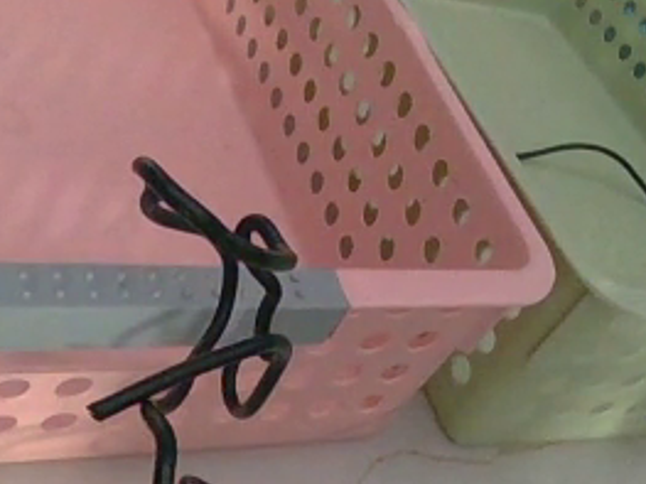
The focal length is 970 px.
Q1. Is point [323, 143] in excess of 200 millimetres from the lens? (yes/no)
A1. yes

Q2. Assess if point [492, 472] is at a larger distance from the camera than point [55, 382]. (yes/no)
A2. yes

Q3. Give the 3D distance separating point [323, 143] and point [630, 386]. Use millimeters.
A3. about 123 millimetres

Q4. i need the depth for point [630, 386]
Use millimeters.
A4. about 293 millimetres

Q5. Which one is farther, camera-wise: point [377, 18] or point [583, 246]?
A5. point [583, 246]

